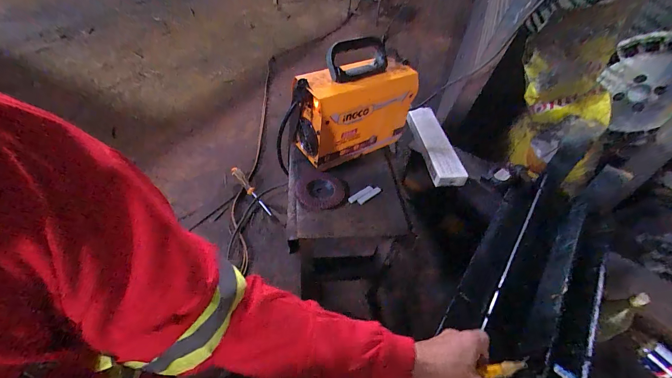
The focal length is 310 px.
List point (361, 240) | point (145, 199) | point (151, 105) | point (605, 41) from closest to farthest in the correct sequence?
1. point (145, 199)
2. point (361, 240)
3. point (605, 41)
4. point (151, 105)

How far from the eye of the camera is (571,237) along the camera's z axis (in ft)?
1.89

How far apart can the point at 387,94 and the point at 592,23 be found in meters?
0.66

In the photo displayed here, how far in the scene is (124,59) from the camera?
55.05 inches

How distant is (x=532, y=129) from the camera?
95.4 cm

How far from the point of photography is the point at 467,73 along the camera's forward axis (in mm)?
832

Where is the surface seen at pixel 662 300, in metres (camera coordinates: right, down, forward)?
(0.766, 0.261, 0.727)

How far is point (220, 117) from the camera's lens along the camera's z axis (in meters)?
1.20

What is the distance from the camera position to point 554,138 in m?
0.93

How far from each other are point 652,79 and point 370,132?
1.00m

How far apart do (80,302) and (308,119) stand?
49.8cm

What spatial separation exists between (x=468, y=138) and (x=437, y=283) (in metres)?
0.51

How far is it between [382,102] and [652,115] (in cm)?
103.7

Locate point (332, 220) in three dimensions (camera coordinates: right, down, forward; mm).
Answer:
(-8, 61, 597)

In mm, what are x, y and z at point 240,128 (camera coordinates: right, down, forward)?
(-351, -223, 1137)

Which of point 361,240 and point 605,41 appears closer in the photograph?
point 361,240

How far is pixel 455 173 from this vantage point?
77.9cm

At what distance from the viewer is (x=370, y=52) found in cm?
65.8

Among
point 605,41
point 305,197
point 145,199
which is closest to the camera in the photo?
point 145,199

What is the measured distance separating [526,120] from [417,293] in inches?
24.28

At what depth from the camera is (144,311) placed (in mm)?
216

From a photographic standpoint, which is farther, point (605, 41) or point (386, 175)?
point (605, 41)

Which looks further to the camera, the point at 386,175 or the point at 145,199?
the point at 386,175
